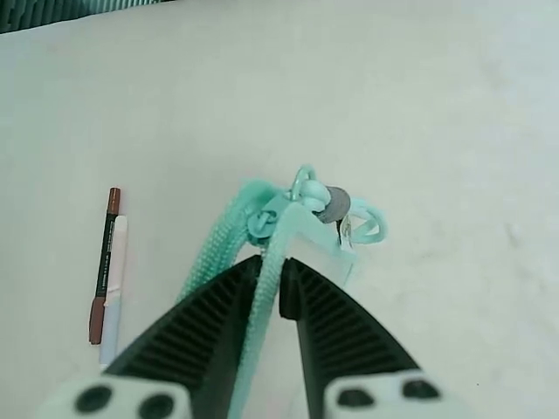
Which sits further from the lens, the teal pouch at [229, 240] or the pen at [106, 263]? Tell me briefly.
Probably the pen.
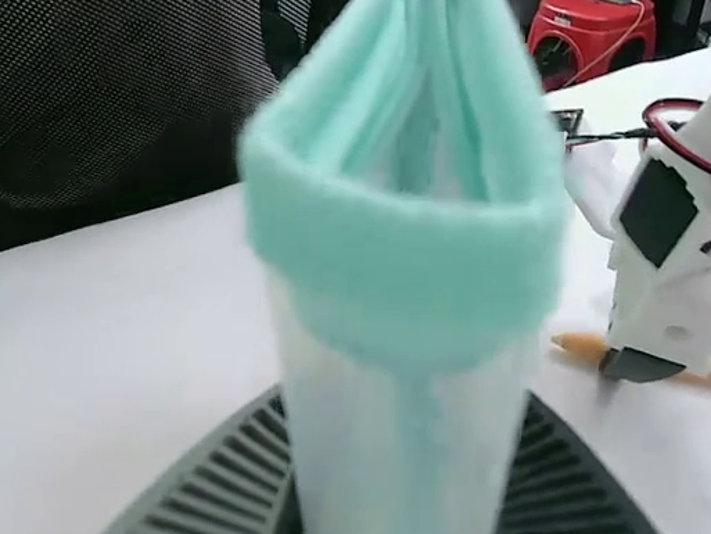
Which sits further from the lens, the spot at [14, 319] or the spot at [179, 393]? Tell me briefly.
Probably the spot at [14, 319].
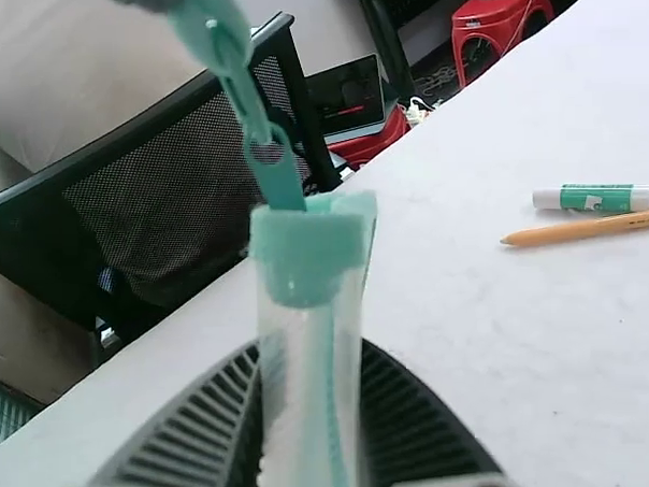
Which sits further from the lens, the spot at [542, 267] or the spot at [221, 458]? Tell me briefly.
Probably the spot at [542, 267].
